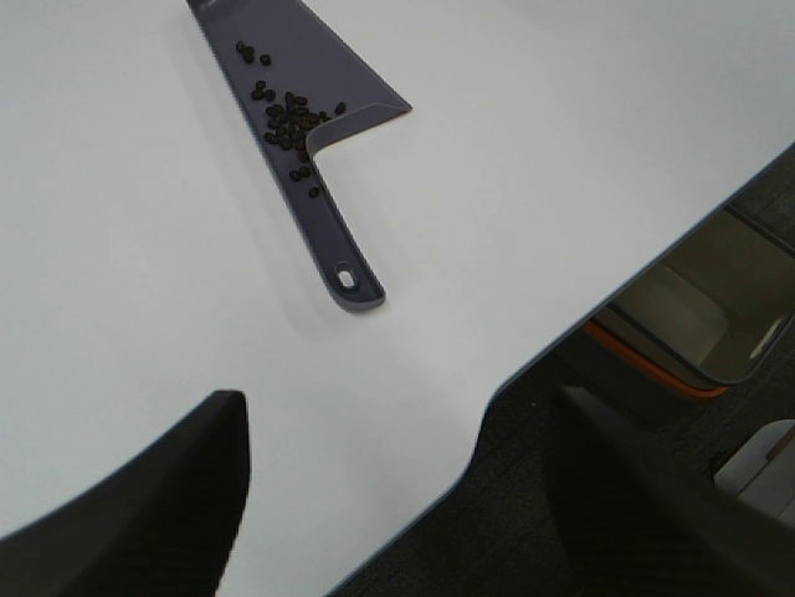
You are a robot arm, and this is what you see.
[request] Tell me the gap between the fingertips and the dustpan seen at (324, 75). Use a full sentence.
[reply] From the fingertips, the distance to the dustpan seen at (324, 75) comes to 40.7 centimeters.
